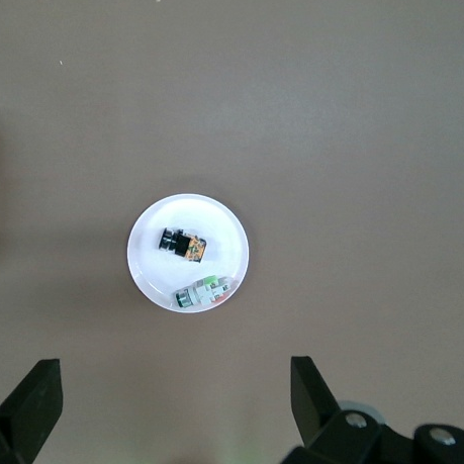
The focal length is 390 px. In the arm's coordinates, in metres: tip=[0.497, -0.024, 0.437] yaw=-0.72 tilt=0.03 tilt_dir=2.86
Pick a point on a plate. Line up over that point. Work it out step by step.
Plate: at (225, 232)
Going straight down, the gripper lands at: (199, 224)
Gap right in the image ≈ 0.040 m
Gap up in the image ≈ -0.012 m
Image right, in the arm's axes = (cos(yaw), sin(yaw)) = (cos(-0.72), sin(-0.72)) = (0.752, -0.659)
Image up, in the arm's axes = (-sin(yaw), cos(yaw)) = (0.659, 0.752)
Move = gap right × image right + gap up × image up = 0.040 × (0.752, -0.659) + (-0.012) × (0.659, 0.752) = (0.022, -0.035) m
Target = tip + move = (0.497, -0.024) + (0.022, -0.035) = (0.519, -0.059) m
Distance to move = √(0.022² + (-0.035)²) = 0.041 m
Lined up before moving (within 0.02 m)? 0.041 ≥ 0.02, so no
